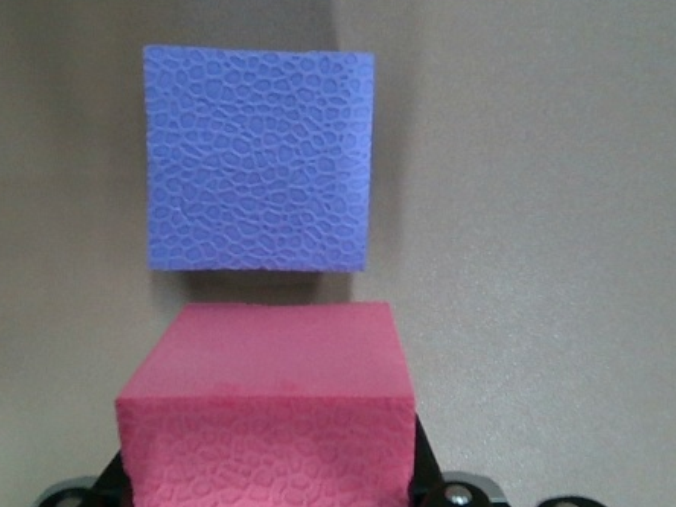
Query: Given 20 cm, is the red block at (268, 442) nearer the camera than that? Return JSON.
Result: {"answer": true}
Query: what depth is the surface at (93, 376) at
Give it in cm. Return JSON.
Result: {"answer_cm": 24.0}
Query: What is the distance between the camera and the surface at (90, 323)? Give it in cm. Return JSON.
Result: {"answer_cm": 23.5}
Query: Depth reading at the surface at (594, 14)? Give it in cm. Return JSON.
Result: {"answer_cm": 20.3}
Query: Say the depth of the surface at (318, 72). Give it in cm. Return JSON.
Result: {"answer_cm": 14.7}
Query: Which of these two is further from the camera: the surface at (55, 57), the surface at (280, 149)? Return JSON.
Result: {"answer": "surface at (55, 57)"}
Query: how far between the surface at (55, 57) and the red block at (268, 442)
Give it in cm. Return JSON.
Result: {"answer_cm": 17.3}
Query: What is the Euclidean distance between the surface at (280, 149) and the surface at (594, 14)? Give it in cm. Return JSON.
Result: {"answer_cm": 12.9}
